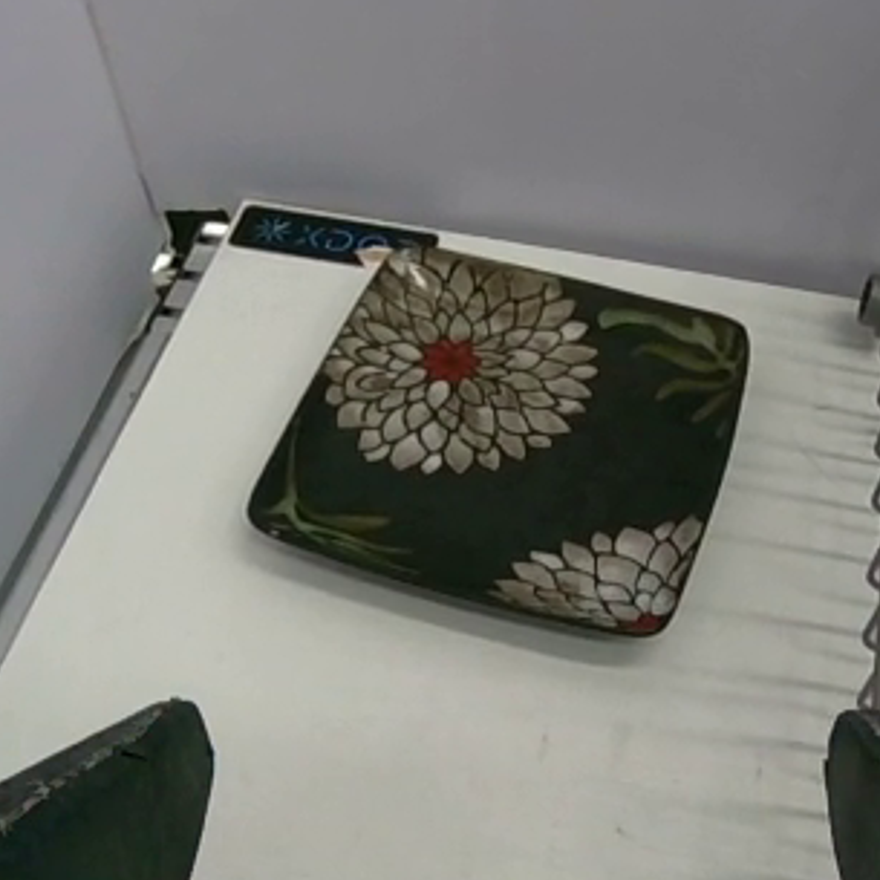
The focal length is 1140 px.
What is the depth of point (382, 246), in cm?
60.7
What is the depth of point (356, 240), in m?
0.608
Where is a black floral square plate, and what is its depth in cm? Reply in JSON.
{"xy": [506, 437], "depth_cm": 53.2}
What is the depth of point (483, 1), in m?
0.507
